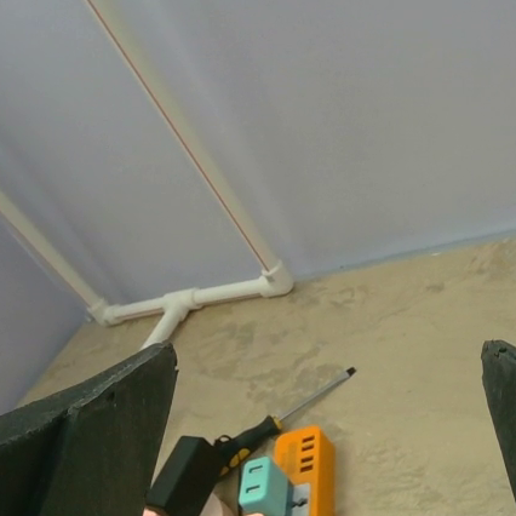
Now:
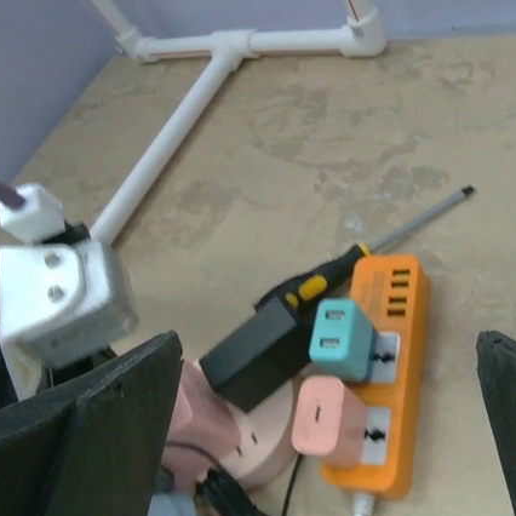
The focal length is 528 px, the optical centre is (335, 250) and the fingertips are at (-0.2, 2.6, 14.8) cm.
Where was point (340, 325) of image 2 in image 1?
[260, 475]
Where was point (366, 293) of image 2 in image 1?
[284, 459]
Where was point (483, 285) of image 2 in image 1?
[372, 439]
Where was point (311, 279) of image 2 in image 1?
[237, 450]
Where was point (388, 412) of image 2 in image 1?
out of view
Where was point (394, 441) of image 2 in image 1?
out of view
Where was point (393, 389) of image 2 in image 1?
out of view
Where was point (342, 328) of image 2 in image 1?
[261, 477]
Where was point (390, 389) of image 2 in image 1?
out of view
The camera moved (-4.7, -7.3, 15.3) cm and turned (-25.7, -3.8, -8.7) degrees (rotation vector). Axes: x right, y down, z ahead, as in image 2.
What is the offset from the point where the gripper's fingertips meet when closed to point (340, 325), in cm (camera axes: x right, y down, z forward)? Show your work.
In image 1: (260, 475)
Lens distortion: small
Without the rotation = (260, 475) rotated by (25.7, 3.8, 8.7) degrees = (287, 216)
Disparity in y = 216 - 325 = -109 px
Pixels from centre = 216 - 250 = -34 px
Depth = (focal length · move down - pixels from centre · move ahead) / disparity = (528 · (-7.3) - (-34) · 15.3) / (-109) = (-3854.4 - (-520.2)) / (-109) = -3334.2 / (-109) = 30.6 cm
Right of the camera = (x - centre x) · depth / focal length = (340 - 335) · 30.6 / 528 = 0.3 cm
Down from the camera = (y - centre y) · depth / focal length = (325 - 250) · 30.6 / 528 = 4.3 cm
From the fingertips = (right, down, depth) - fingertips = (0.3, 4.3, 30.6) - (-0.2, 2.6, 14.8) = (0.5, 1.7, 15.8) cm
Between the fingers? no
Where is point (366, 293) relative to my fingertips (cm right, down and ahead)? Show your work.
In image 1: (284, 459)
Lens distortion: small
Without the rotation = (284, 459) rotated by (25.7, 3.8, 8.7) degrees = (310, 206)
Disparity in y = 206 - 293 = -87 px
Pixels from centre = 206 - 250 = -44 px
Depth = (focal length · move down - pixels from centre · move ahead) / disparity = (528 · (-7.3) - (-44) · 15.3) / (-87) = (-3854.4 - (-673.2)) / (-87) = -3181.2 / (-87) = 36.6 cm
Right of the camera = (x - centre x) · depth / focal length = (366 - 335) · 36.6 / 528 = 2.1 cm
Down from the camera = (y - centre y) · depth / focal length = (293 - 250) · 36.6 / 528 = 3.0 cm
From the fingertips = (right, down, depth) - fingertips = (2.1, 3.0, 36.6) - (-0.2, 2.6, 14.8) = (2.3, 0.4, 21.8) cm
Between the fingers? no
